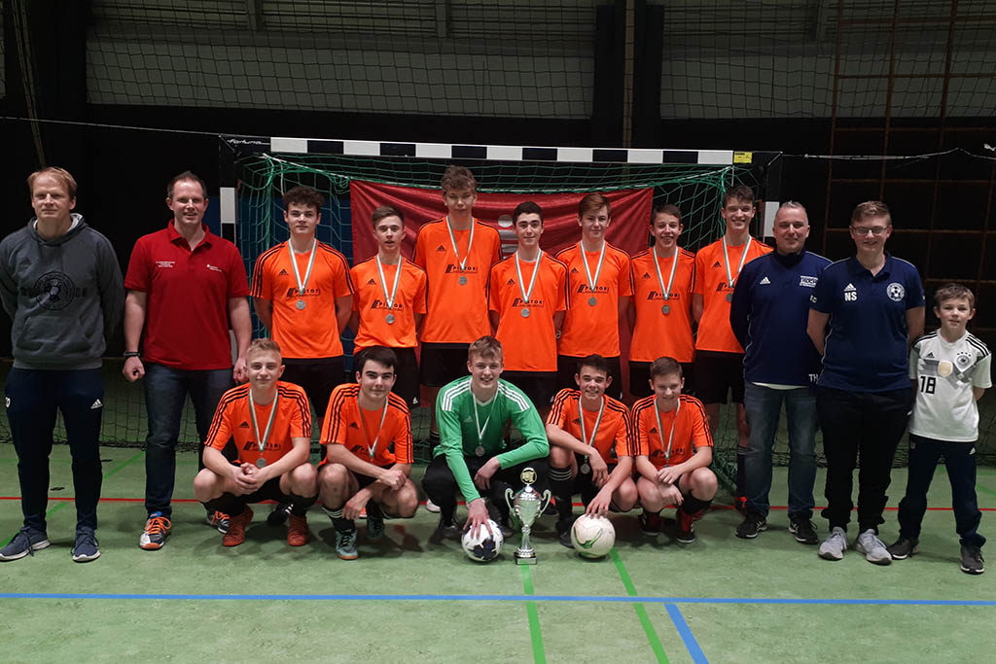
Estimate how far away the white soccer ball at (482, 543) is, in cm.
347.3
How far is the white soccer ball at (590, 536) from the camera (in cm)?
353.5
